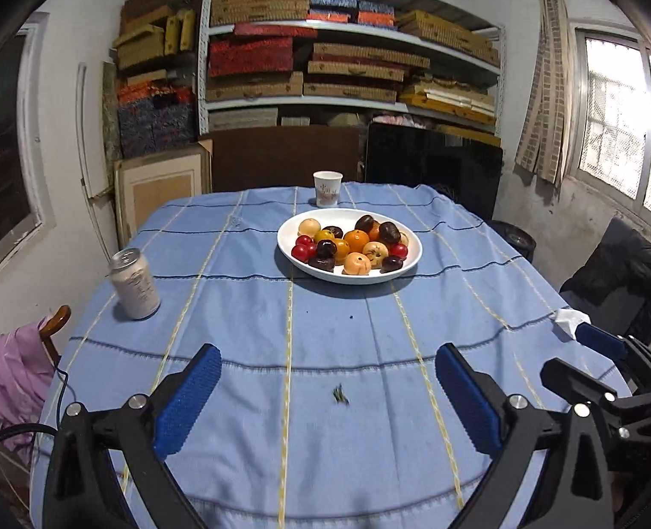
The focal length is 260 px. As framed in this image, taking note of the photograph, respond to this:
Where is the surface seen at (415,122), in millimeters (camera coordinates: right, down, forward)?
(562, -893, 1409)

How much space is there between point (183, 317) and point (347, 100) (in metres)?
1.40

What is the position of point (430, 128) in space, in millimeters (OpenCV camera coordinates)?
(670, -879, 1436)

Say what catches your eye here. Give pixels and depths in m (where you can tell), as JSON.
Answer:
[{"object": "white oval plate", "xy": [411, 259]}, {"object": "paper cup", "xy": [327, 188], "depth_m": 0.626}, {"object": "small green scrap", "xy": [340, 395], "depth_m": 0.248}, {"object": "white drink can", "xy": [135, 285], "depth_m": 0.285}, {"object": "crumpled white paper", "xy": [571, 321]}]

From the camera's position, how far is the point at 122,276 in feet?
0.89

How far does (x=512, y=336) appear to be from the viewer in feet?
1.00

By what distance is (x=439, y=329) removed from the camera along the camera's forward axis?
0.33 m

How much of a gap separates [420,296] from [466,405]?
13.00 inches

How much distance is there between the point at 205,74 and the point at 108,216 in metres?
1.00

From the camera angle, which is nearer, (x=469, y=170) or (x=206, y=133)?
(x=206, y=133)

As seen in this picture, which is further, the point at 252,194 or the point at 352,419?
the point at 252,194

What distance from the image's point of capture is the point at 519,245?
4.084ft

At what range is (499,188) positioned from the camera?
1.58 metres

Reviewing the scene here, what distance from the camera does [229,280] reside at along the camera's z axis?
0.40 metres

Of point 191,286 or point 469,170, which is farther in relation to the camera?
point 469,170

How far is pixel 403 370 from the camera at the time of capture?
275 mm

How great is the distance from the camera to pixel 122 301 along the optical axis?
0.29 m

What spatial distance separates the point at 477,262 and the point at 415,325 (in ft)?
0.82
